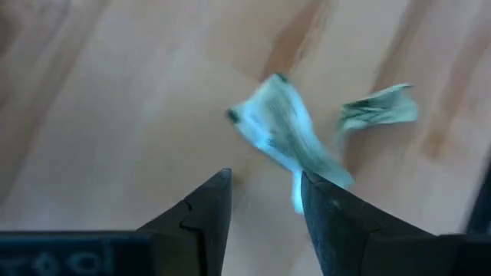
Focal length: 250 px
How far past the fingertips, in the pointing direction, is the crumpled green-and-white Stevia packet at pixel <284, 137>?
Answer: 0.8 cm.
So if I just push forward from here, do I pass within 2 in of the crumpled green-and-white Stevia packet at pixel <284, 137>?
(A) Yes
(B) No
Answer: (A)
